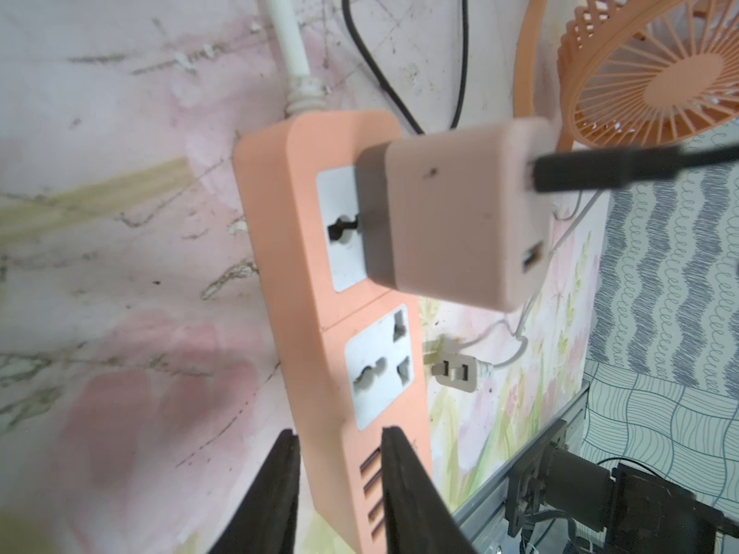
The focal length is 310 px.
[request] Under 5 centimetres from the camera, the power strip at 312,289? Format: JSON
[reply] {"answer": false}
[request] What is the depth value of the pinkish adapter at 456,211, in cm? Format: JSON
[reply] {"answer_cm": 7.3}
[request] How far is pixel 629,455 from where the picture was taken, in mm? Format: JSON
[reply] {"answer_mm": 623}
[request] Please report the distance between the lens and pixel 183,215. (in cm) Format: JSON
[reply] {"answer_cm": 8.6}
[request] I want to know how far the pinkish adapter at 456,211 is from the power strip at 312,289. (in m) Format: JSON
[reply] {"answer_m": 0.042}
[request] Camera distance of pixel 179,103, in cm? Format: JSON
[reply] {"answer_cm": 8.2}
